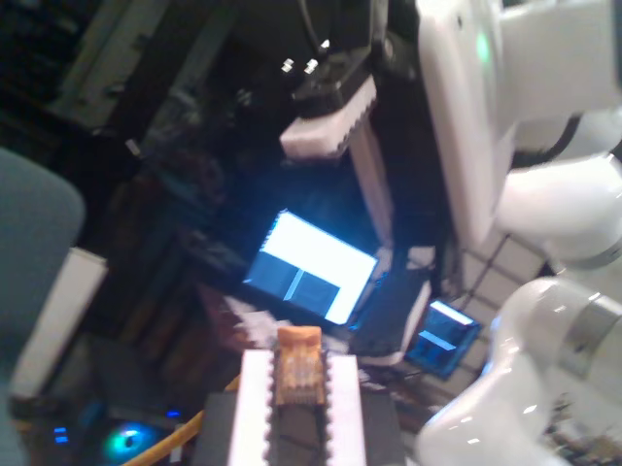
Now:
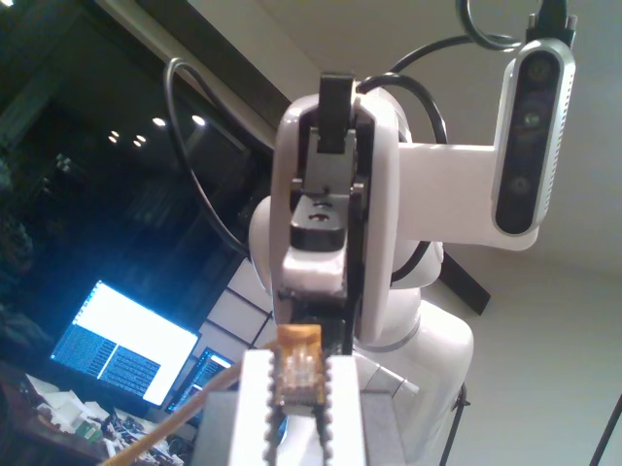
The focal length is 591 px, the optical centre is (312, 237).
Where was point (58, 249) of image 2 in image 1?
[245, 180]
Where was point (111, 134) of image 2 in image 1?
[284, 64]
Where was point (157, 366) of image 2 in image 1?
[337, 289]
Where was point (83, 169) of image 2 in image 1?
[261, 103]
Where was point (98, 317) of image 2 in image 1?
[282, 245]
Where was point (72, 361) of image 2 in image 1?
[263, 284]
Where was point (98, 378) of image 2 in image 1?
[286, 299]
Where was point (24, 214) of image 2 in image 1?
[214, 149]
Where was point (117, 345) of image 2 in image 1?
[300, 270]
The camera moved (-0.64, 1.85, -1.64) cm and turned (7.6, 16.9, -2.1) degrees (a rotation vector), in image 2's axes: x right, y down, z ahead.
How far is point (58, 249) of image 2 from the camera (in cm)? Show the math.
In image 1: (245, 180)
Lens distortion: small
With the camera's turn undone = (245, 180) rotated by (-7.6, -16.9, 2.1) degrees = (58, 252)
Shift in y = 252 - 249 = 3 px, too small to triangulate
Estimated depth ~ 309.2 cm
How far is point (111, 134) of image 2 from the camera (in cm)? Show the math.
In image 1: (284, 64)
Lens distortion: small
With the camera's turn undone = (284, 64) rotated by (-7.6, -16.9, 2.1) degrees = (110, 135)
Shift in x = 110 - 111 = -1 px, too small to triangulate
Estimated depth ~ 321.5 cm
